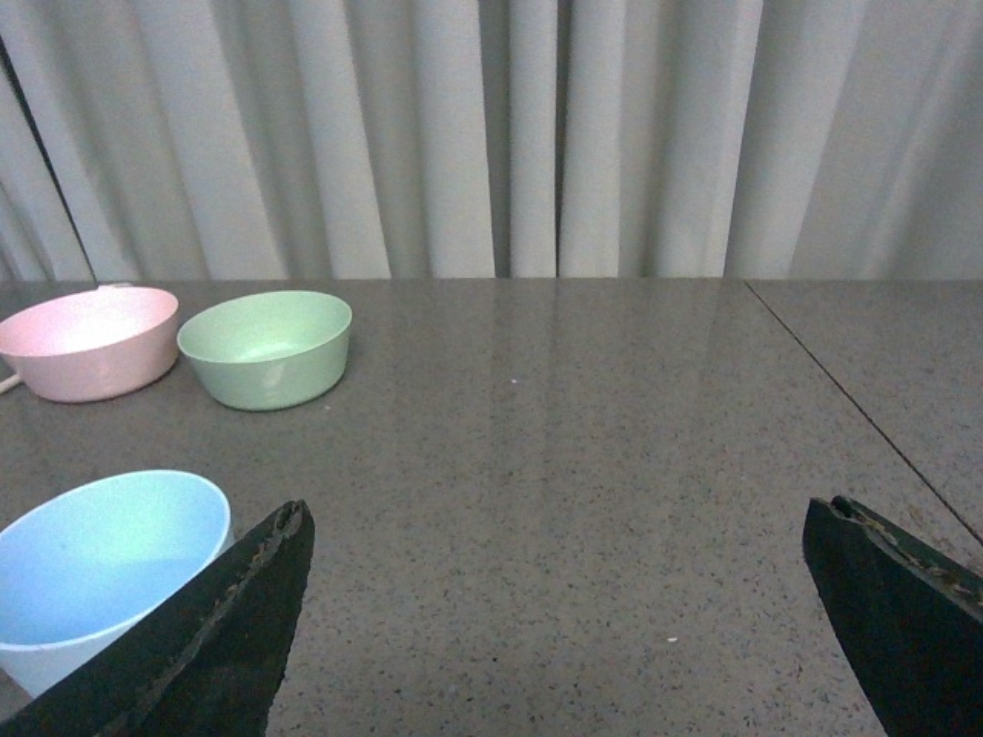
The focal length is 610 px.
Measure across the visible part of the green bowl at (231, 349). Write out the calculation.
True size ≈ 10.0 cm
Opposite edges: (192, 364), (348, 338)
Size in pixels = √((348 - 192)² + (364 - 338)²) = 158 px
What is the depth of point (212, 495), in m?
0.220
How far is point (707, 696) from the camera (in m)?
0.234
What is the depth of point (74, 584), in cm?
22.6
